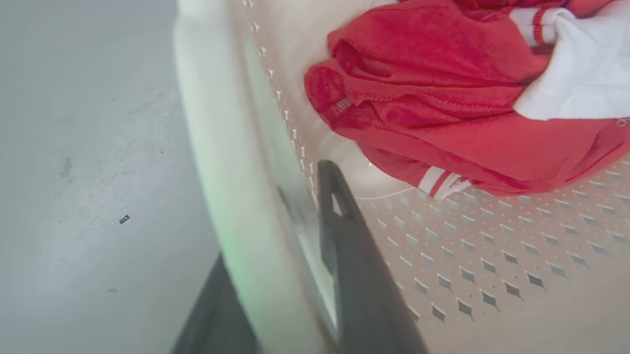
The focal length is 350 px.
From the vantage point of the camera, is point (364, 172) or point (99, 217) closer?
point (364, 172)

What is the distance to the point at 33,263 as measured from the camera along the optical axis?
334mm

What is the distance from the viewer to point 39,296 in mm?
344

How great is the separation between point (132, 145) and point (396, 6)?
0.256 meters

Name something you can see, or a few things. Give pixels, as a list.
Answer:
- laundry basket (204,81)

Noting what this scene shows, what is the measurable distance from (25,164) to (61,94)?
0.241 ft

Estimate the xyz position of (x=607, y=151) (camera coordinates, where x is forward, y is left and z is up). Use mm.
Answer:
(206, -176, 15)

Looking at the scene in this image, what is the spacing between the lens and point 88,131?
308 millimetres

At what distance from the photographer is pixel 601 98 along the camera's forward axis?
18.0 cm

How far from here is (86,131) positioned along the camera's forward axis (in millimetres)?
308

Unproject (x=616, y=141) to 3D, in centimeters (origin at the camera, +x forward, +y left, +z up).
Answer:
(20.4, -18.0, 2.1)

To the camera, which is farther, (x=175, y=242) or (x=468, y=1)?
(x=175, y=242)

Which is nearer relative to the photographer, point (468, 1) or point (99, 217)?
point (468, 1)

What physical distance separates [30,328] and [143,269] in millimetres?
137

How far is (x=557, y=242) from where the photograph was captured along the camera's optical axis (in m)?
0.211

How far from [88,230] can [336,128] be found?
266mm

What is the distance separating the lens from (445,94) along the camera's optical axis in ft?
0.609

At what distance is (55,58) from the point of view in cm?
29.8
